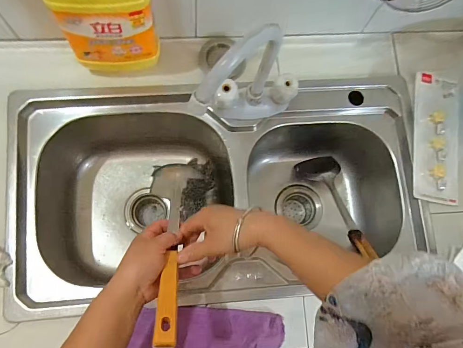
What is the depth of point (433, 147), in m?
0.589
